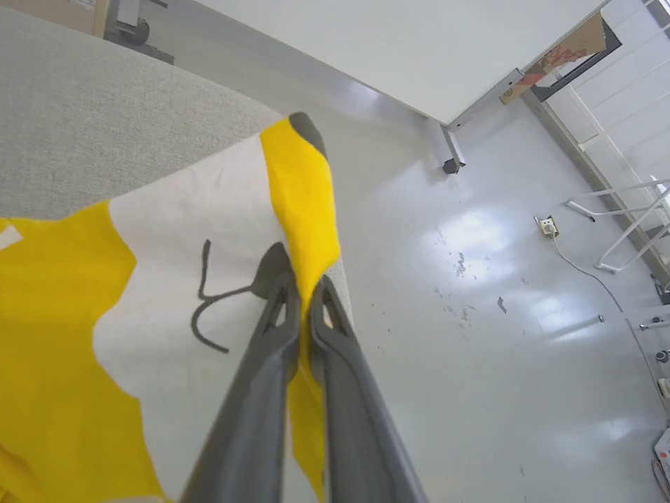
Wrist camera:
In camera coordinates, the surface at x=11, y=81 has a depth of 21.2 cm.
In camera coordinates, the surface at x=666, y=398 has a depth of 176.6 cm.
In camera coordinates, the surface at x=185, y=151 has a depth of 28.2 cm.
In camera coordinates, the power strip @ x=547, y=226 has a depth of 170.7 cm.
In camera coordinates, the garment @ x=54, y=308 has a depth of 12.7 cm.
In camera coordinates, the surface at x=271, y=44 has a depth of 106.6 cm.
